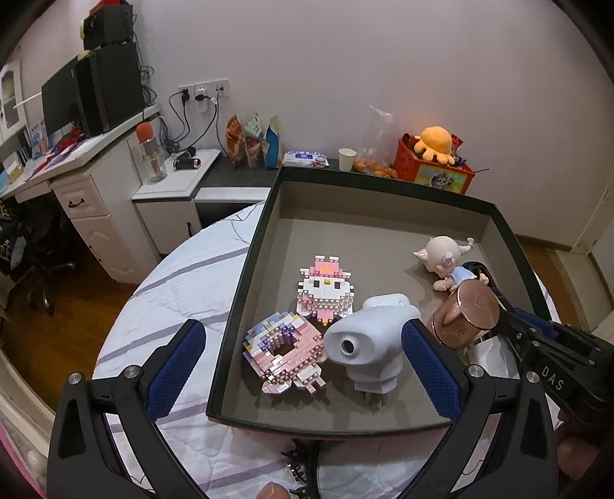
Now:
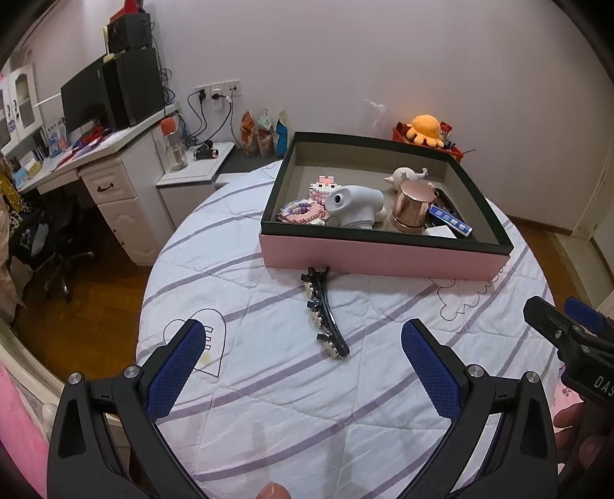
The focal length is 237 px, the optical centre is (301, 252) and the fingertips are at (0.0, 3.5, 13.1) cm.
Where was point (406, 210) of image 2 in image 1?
[453, 324]
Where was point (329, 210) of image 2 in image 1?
[330, 355]
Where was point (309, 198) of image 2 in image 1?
[298, 307]
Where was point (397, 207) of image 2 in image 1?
[443, 319]
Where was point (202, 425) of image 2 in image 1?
out of view
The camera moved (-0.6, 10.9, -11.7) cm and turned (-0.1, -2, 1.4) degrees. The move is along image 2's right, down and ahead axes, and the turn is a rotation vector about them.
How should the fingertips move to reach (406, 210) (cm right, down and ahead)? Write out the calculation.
Same point in image 1: (453, 324)
Lens distortion: too large to triangulate
Estimated depth ≈ 25.9 cm
Right of the camera ≈ 12.6 cm
Down from the camera ≈ -5.1 cm
From the fingertips = (right, down, depth) − fingertips = (12.6, -5.1, 25.9) − (0.0, 3.5, 13.1) = (12.6, -8.6, 12.8) cm
If I closed now, would that point be between the fingertips? no
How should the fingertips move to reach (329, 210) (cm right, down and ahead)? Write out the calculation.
Same point in image 1: (330, 355)
Lens distortion: small
Corrected for the turn = (330, 355) rotated by (0.1, 2, -1.4) degrees = (341, 354)
Shift in y = 354 − 210 = 144 px
Pixels from centre = 354 − 252 = 102 px
Depth = (focal length × move down − pixels from centre × move ahead) / shift = (237 × 10.9 − 102 × (-11.7)) / 144 = (2583.3 − (-1193.4)) / 144 = 3776.7 / 144 = 26.2 cm
Right of the camera ≈ 3.1 cm
Down from the camera ≈ -4.8 cm
From the fingertips = (right, down, depth) − fingertips = (3.1, -4.8, 26.2) − (0.0, 3.5, 13.1) = (3.1, -8.3, 13.1) cm
If I closed now, would that point be between the fingertips? no
